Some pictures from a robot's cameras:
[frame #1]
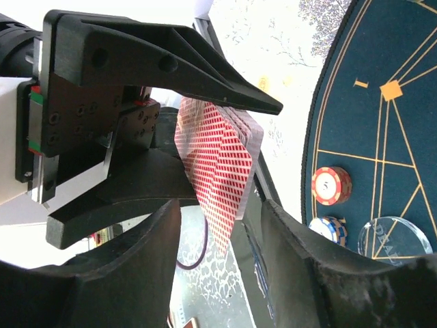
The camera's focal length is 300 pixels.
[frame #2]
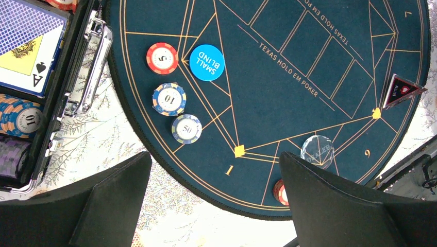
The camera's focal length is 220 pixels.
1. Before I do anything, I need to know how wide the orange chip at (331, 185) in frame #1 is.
4.1 centimetres
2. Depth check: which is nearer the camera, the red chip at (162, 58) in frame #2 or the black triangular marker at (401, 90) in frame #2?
The red chip
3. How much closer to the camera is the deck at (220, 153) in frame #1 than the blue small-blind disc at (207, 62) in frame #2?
14.6 centimetres
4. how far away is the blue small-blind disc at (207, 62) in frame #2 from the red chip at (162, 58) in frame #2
6.1 centimetres
